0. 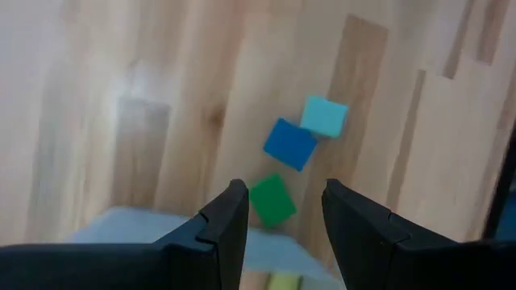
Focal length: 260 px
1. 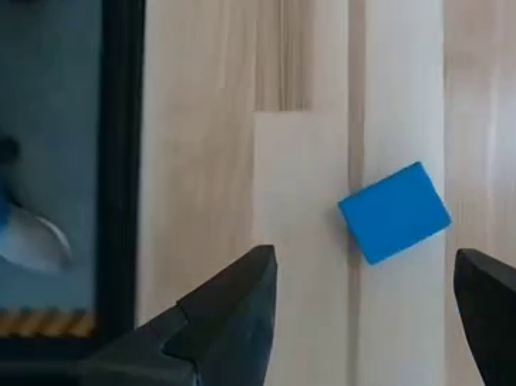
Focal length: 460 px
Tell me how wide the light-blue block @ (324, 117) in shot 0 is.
Something like 38mm.
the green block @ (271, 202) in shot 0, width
I'd say 32mm.
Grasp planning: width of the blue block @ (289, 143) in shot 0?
That'd be about 40mm.
